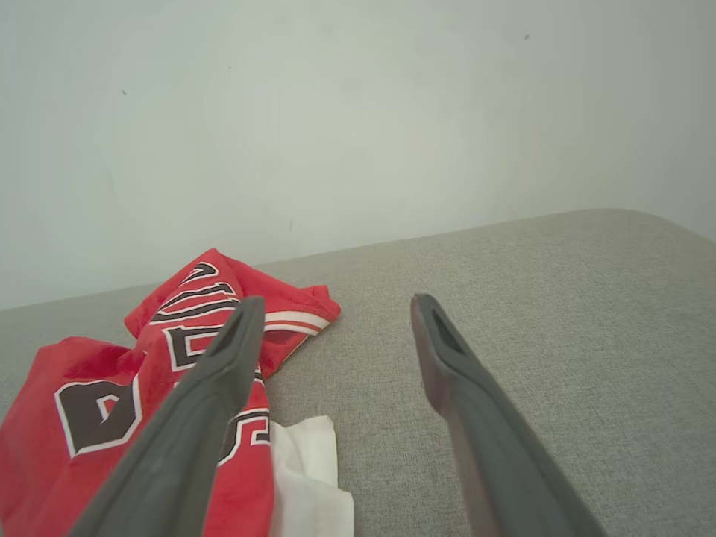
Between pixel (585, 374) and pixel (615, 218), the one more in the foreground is pixel (585, 374).
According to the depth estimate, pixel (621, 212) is 45.8 centimeters from the camera.
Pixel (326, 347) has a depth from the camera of 28.0 centimeters.
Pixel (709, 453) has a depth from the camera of 16.7 centimeters.
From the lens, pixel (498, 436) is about 6.6 centimeters away.
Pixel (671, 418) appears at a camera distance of 18.6 centimeters.
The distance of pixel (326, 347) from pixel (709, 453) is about 22.9 centimeters.
